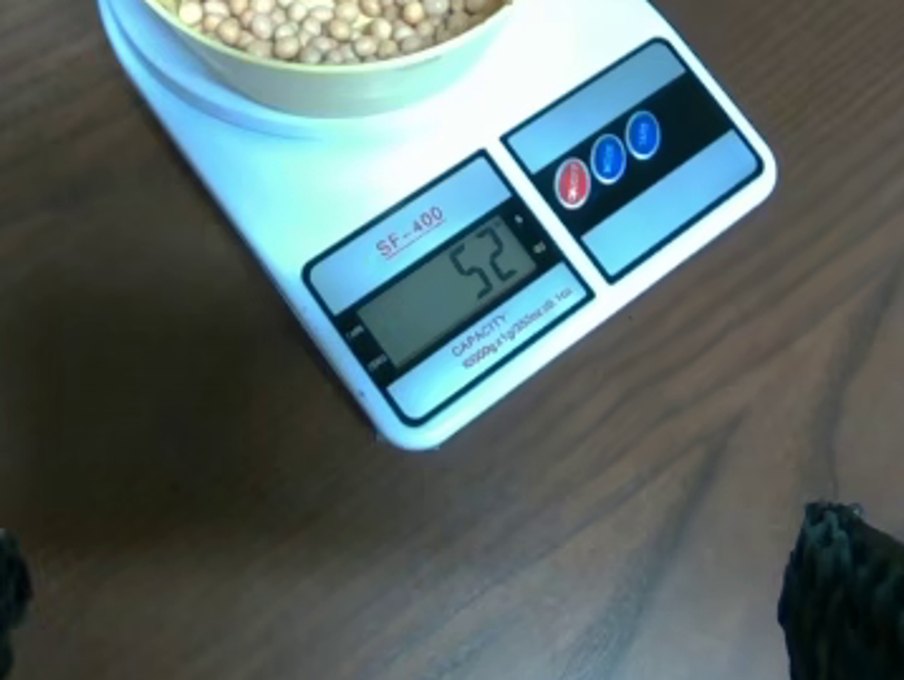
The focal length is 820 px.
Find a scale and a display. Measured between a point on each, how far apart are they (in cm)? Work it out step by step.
Scale: at (458, 223), depth ≈ 24.2 cm
Display: at (481, 266), depth ≈ 23.9 cm
Difference in the image plane ≈ 1.4 cm
Depth difference = 24.2 − 23.9 = 0.3 cm
Total distance = √(difference in the image plane² + depth difference²) = √(1.4² + 0.3²) = 1.4 cm
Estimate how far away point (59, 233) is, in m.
0.255
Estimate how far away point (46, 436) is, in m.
0.234
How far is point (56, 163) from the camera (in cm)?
26.4
